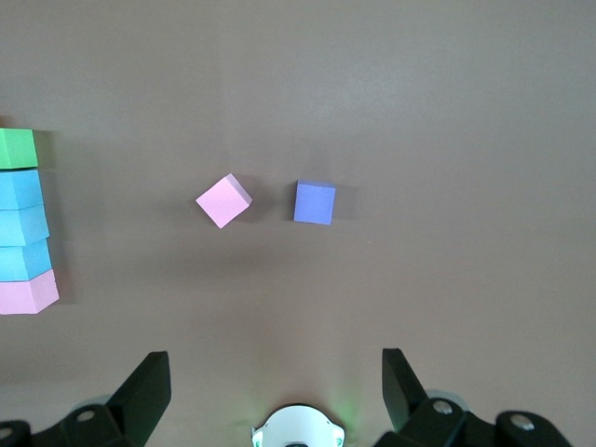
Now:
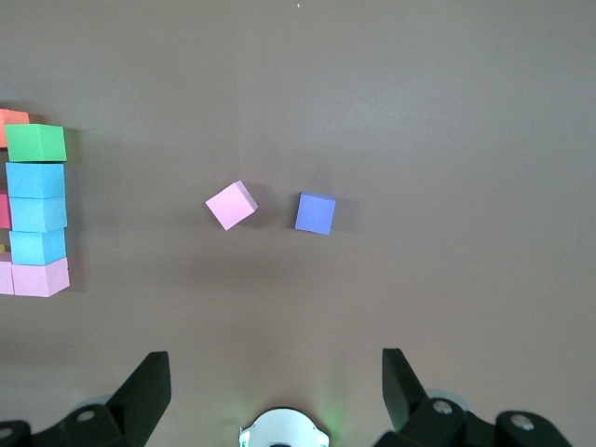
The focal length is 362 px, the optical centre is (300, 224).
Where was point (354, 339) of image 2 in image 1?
[363, 330]
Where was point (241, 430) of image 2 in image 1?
[254, 430]
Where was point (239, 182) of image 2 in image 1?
[230, 176]
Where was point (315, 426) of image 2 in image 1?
[329, 420]
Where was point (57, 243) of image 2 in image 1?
[40, 255]
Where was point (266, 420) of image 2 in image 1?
[279, 418]
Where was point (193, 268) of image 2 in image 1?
[188, 270]
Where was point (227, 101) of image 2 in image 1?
[210, 88]
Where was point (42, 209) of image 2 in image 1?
[18, 220]
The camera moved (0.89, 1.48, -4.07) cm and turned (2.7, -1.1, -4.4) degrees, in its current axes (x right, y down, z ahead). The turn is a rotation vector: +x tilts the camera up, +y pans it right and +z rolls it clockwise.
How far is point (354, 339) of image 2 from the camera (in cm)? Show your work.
Match in image 1: (363, 330)
Lens distortion: small
With the camera's turn undone = (363, 330) rotated by (-2.7, 1.1, 4.4) degrees = (362, 354)
Disparity in y = 354 - 339 = 15 px
Pixels from centre = 354 - 224 = 130 px
Depth = (focal length × move down - pixels from centre × move ahead) / disparity = (362 × 1.48 - 130 × (-4.07)) / 15 = (535.76 - (-529.1)) / 15 = 1064.86 / 15 = 71.0 cm
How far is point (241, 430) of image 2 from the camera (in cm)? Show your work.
Match in image 1: (254, 430)
Lens distortion: small
With the camera's turn undone = (254, 430) rotated by (-2.7, 1.1, 4.4) degrees = (243, 449)
Disparity in y = 449 - 430 = 19 px
Pixels from centre = 449 - 224 = 225 px
Depth = (focal length × move down - pixels from centre × move ahead) / disparity = (362 × 1.48 - 225 × (-4.07)) / 19 = (535.76 - (-915.75)) / 19 = 1451.51 / 19 = 76.4 cm
